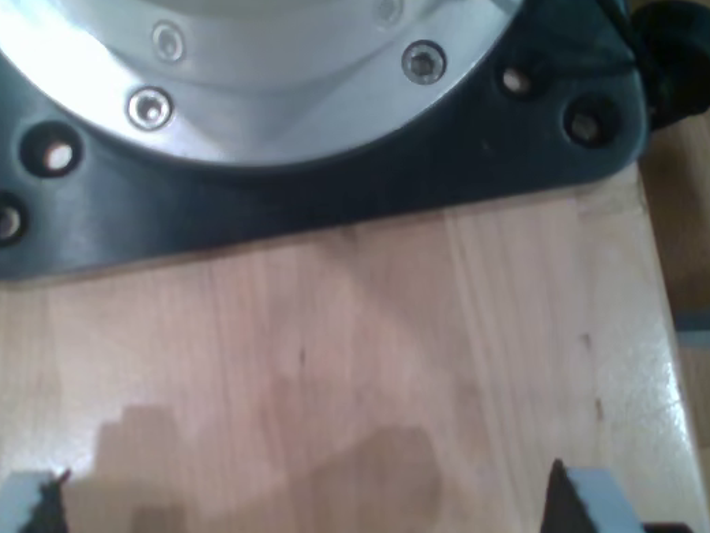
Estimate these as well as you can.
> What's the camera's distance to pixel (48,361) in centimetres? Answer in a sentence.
Judging by eye, pixel (48,361) is 17.0 centimeters from the camera.
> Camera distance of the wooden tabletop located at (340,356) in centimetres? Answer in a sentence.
The camera's distance to the wooden tabletop located at (340,356) comes out to 17.5 centimeters.
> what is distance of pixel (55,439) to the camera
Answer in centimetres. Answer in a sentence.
In this image, the depth of pixel (55,439) is roughly 16.9 centimeters.
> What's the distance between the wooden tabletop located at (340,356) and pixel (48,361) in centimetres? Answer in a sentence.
distance from the wooden tabletop located at (340,356) to pixel (48,361) is roughly 6.0 centimeters
